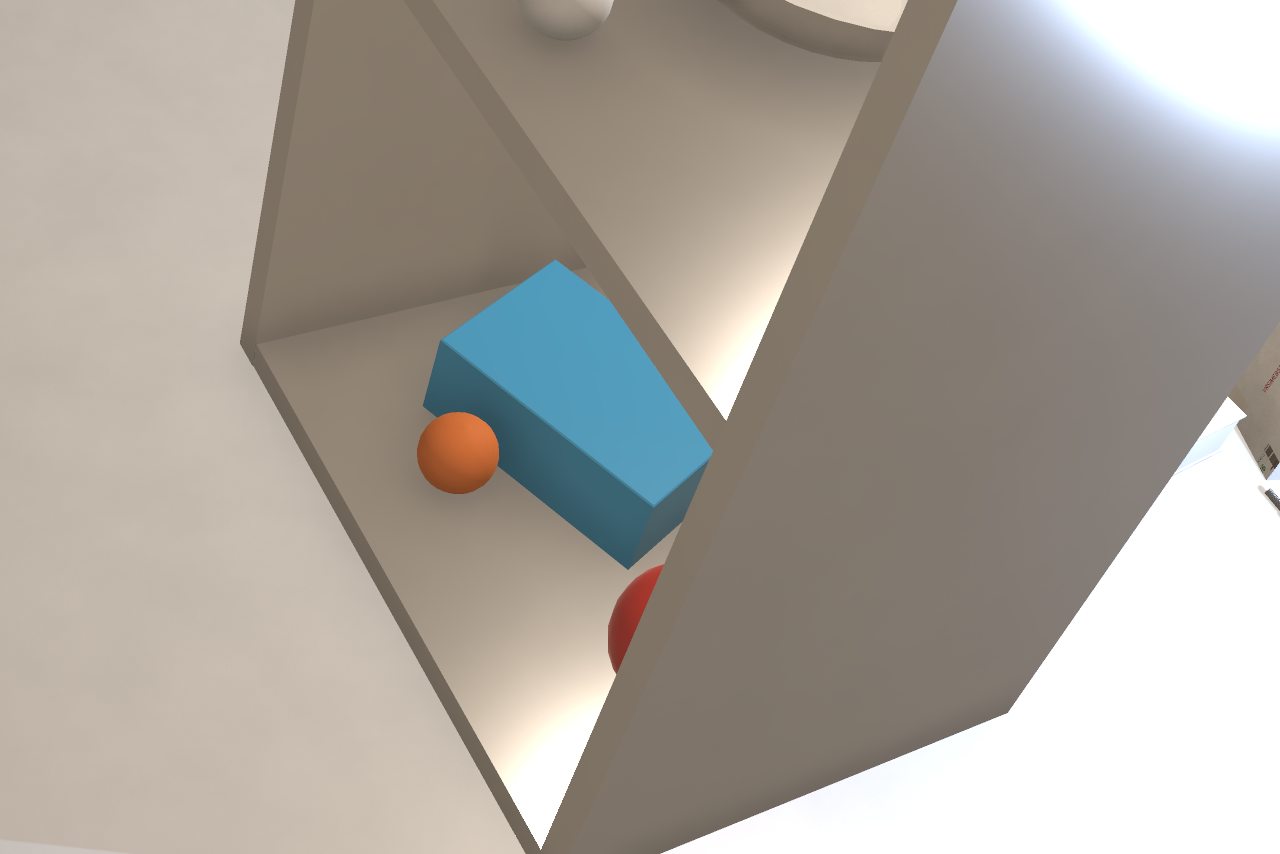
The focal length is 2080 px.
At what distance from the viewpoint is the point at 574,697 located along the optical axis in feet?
3.372

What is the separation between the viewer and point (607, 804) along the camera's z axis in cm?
91.8

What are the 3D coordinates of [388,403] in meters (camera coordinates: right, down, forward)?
(-0.136, -0.013, 1.122)

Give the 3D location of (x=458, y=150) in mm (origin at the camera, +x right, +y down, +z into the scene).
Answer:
(-95, -145, 1088)

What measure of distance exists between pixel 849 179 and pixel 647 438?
0.443 meters

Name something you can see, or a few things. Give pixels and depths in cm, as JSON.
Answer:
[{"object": "ball", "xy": [458, 453], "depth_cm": 106.2}]

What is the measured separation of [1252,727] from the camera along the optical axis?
115.0cm

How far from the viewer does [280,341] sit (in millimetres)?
1132

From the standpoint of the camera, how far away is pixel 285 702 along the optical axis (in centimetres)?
100.4

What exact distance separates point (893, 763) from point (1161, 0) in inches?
20.80

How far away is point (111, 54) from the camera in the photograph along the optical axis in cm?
127.2

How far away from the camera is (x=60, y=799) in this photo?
0.942 meters

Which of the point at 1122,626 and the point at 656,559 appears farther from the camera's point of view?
the point at 1122,626

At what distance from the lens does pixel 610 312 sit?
113.2 cm

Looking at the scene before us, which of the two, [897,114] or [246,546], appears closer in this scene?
[897,114]

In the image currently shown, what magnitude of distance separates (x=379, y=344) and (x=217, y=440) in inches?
4.24

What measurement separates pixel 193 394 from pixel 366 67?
0.219m

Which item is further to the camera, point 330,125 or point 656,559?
point 656,559
